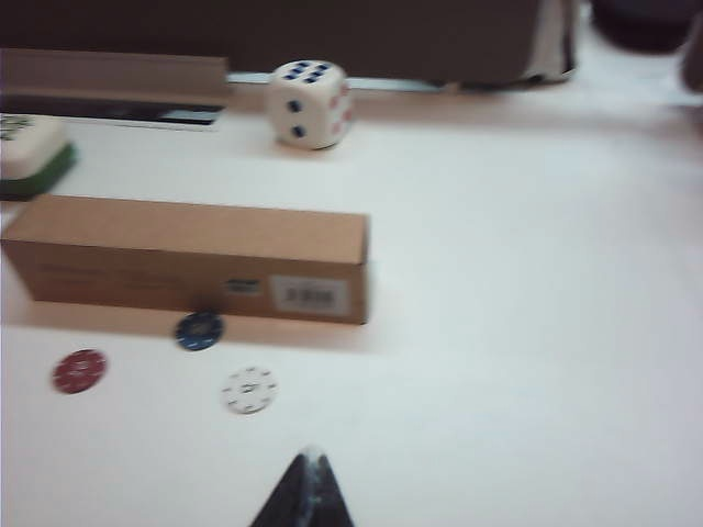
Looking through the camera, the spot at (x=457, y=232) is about 50.0 cm away.
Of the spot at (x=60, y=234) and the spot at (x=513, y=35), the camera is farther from the spot at (x=513, y=35).
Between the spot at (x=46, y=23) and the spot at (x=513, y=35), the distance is 66.6 cm.
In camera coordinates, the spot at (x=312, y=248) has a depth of 38.1 cm.
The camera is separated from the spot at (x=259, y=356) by 38.7 cm.
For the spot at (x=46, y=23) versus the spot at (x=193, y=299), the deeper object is the spot at (x=46, y=23).
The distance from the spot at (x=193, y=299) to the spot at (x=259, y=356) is 7.6 cm.
